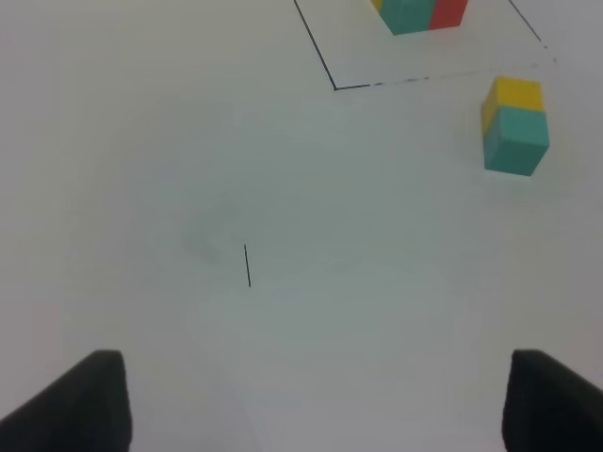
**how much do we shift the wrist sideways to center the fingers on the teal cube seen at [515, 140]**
Right 0.167 meters.

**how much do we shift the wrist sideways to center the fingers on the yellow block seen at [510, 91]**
Right 0.174 meters.

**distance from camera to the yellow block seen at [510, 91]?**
0.494 meters.

